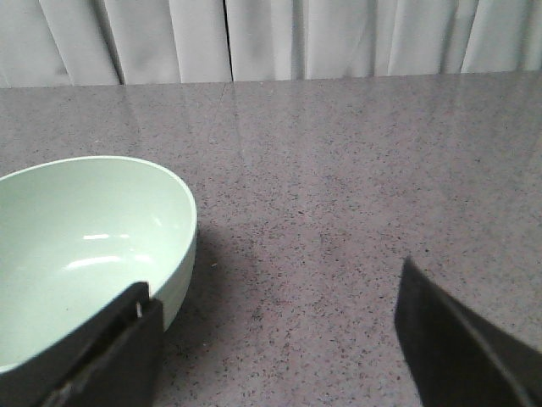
Tell me the sideways distance I'd have to cover to line up with the bowl at pixel x=93, y=225. I need it in centimeters. For the fingers to line up with the bowl at pixel x=93, y=225, the hand should shift 16.2 centimetres left.
In the approach direction, what's the distance between the fingertips and the bowl at pixel x=93, y=225, in centimeters? Ignoring sideways offset, the bowl at pixel x=93, y=225 is ahead of the fingertips along the tool axis by 24.5 centimetres.
